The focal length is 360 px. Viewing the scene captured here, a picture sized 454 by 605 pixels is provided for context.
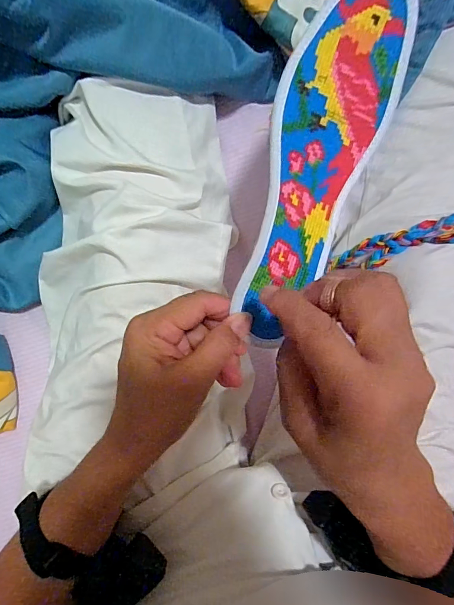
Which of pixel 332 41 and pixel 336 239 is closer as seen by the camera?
pixel 332 41

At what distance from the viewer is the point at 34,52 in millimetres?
291

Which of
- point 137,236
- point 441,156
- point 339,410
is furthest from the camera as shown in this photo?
point 441,156

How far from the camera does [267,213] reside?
0.235 metres

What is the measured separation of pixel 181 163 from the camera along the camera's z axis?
33.9 centimetres

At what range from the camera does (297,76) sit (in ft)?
0.838

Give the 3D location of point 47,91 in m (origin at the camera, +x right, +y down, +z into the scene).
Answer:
(-0.155, -0.177, 0.318)

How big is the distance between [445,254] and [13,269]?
385mm

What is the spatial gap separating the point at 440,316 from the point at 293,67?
8.51 inches

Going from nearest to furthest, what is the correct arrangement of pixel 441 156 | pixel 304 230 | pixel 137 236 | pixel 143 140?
1. pixel 304 230
2. pixel 137 236
3. pixel 143 140
4. pixel 441 156

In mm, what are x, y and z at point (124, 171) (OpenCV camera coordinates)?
(-88, -109, 314)

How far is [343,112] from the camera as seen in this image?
0.263 m

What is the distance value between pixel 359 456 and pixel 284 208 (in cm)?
15.3

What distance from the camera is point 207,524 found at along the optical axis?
10.98 inches

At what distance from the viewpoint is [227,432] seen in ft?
1.188

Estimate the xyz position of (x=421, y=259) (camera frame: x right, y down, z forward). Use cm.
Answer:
(16.0, -3.2, 32.5)

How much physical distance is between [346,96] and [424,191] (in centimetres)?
13.4

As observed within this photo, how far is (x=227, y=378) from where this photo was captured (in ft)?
0.775

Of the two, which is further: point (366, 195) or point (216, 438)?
point (366, 195)

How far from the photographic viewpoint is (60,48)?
293 millimetres

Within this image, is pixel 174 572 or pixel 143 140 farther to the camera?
pixel 143 140

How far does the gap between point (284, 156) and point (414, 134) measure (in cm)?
19.2

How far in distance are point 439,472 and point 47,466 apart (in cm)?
34.2
